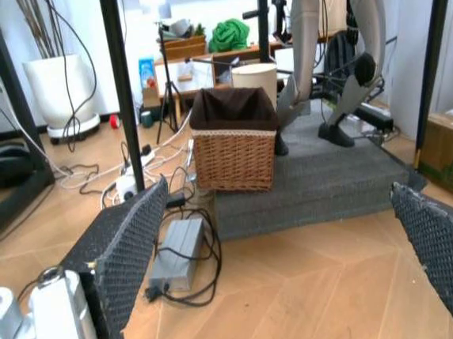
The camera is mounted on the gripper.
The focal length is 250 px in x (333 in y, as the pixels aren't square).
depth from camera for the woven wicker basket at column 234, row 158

37.4 in or so.

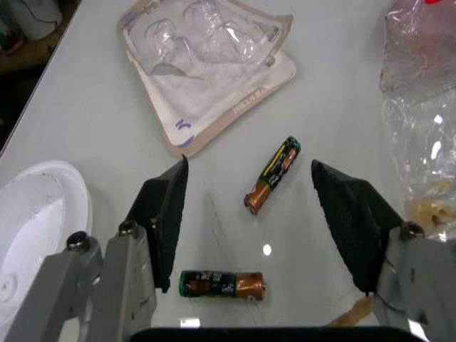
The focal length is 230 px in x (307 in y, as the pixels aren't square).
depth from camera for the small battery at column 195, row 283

4.5 in or so.

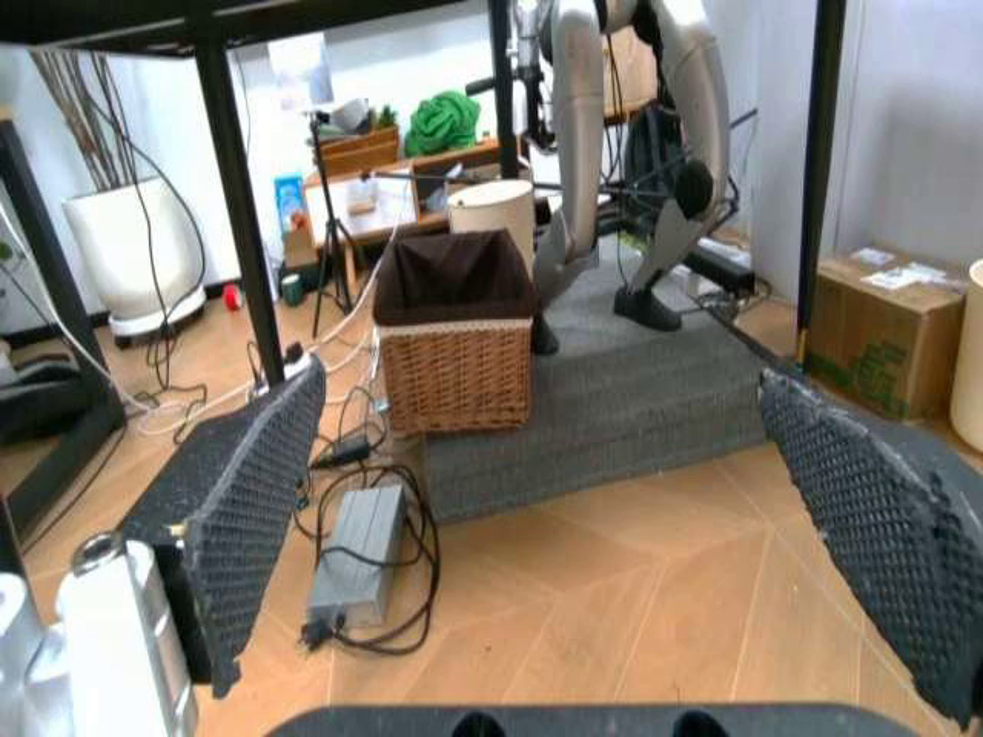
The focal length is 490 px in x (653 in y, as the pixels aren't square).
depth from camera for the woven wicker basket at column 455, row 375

39.4 in or so.

